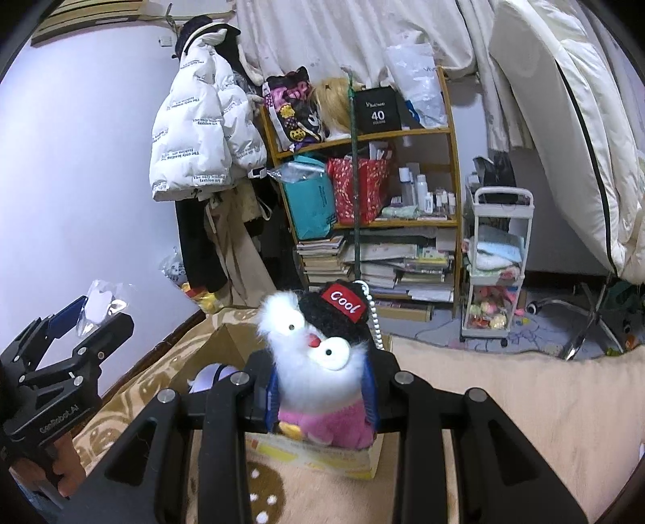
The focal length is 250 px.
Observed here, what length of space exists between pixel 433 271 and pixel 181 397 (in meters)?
0.969

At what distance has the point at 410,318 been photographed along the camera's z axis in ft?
3.310

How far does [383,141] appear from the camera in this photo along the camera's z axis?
0.804 metres

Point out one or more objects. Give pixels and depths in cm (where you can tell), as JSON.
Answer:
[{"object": "box", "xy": [322, 458], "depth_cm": 17.9}, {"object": "white trolley", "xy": [498, 265], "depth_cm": 62.6}, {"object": "white fluffy penguin plush", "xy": [318, 358], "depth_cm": 9.4}, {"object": "beige patterned rug", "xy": [503, 403]}]

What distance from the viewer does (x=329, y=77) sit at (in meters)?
0.760

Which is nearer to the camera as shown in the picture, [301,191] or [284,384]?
[284,384]

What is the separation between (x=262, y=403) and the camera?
2.75 inches

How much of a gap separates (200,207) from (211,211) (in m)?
0.051

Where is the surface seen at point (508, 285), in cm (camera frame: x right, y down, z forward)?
(59.0, 5.6, 62.5)

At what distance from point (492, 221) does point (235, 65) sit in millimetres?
1265

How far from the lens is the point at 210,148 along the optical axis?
0.682 m

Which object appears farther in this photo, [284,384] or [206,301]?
[206,301]

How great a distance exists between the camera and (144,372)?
45.5cm

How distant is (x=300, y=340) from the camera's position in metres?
0.099

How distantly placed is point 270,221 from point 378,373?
3.693 ft

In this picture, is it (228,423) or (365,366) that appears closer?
(228,423)

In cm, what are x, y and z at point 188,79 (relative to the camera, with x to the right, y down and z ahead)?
(-47.8, -67.9, 60.8)

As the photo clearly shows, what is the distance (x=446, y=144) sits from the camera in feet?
2.787
